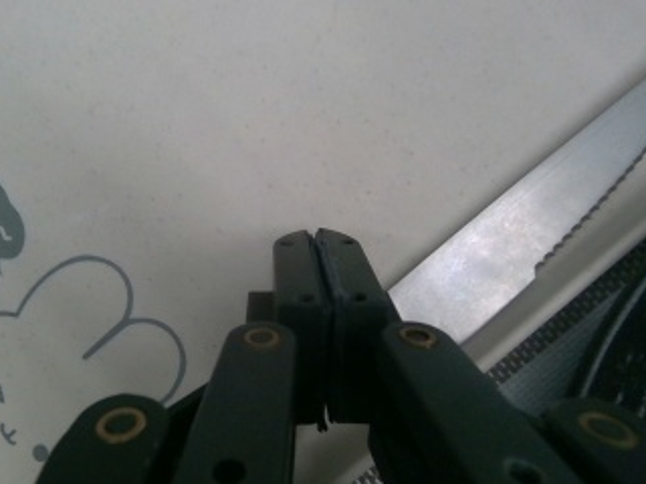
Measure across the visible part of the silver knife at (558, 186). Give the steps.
True size ≈ 1.7 cm
Endpoints: (539, 164), (585, 217)
Size in pixels = sqrt((585 - 539)^2 + (217 - 164)^2) = 70 px
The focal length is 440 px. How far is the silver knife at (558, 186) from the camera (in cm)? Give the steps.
Depth = focal length * true size / size in pixels = 440 * 1.7 / 70 = 10.7 cm
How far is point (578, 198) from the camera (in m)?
0.108
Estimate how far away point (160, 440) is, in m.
0.055
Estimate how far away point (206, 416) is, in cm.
5.5
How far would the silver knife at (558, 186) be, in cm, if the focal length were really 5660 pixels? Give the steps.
Depth = focal length * true size / size in pixels = 5660 * 1.7 / 70 = 137.5 cm
